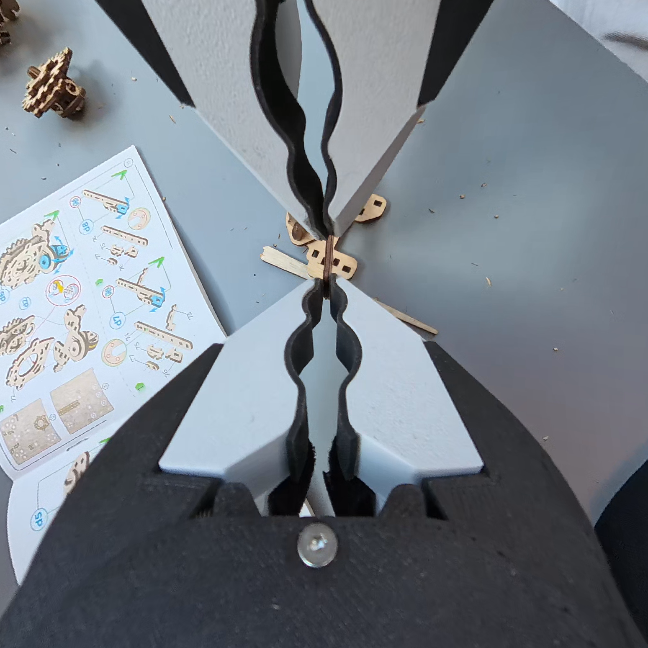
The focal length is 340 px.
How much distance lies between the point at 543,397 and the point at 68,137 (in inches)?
12.82

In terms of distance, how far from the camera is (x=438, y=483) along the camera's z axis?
0.208 ft

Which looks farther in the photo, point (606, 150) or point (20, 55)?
point (20, 55)

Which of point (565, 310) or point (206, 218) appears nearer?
point (565, 310)

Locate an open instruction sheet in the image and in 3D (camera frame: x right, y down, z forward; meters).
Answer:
[70,312], at (-0.149, -0.008, 0.200)

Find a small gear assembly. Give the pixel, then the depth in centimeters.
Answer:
(55,90), 19.7 centimeters

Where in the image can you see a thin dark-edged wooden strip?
(330, 259)

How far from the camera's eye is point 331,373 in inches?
6.99

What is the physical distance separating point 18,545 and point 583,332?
0.980 ft

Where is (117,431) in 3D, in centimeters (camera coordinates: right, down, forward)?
(-4.4, 2.2, 7.3)

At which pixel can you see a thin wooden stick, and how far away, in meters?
[283, 258], 0.187 meters

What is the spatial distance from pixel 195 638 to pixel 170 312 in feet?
0.55

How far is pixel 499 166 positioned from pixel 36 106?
0.28 meters

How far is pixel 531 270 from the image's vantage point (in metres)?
0.17

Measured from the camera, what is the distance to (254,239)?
19.5cm

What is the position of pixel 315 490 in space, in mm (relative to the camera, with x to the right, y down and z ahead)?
(-4, 81, 170)

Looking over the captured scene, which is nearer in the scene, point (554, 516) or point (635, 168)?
point (554, 516)

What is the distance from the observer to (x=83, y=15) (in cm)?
23.8

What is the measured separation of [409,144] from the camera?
0.19 metres

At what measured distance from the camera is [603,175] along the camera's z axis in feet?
0.56

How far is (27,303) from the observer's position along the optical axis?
20.7 cm
